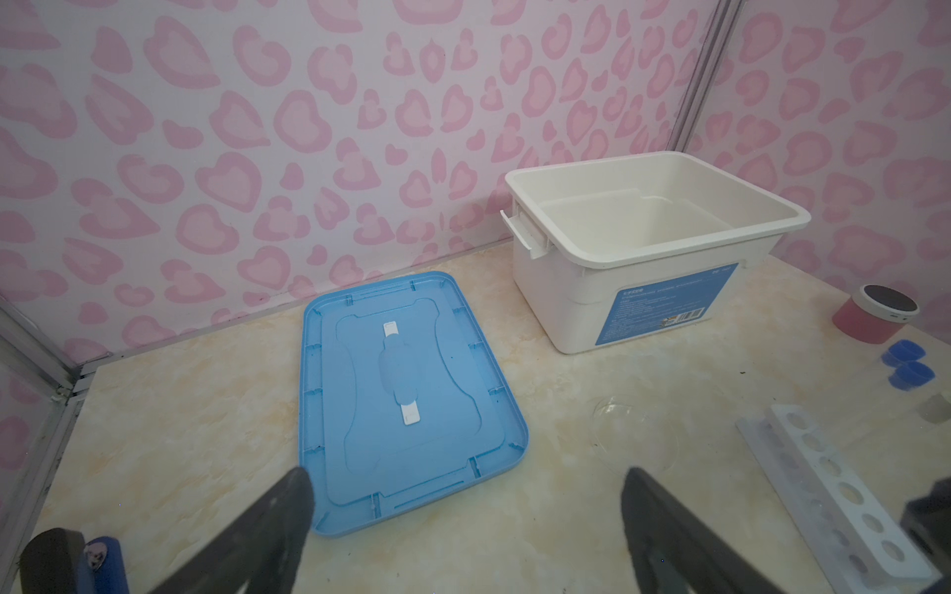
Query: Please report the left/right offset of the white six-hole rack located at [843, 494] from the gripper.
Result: Best guess: 35.0 cm right.
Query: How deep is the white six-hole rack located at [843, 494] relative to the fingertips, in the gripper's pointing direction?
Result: Approximately 12.9 cm.
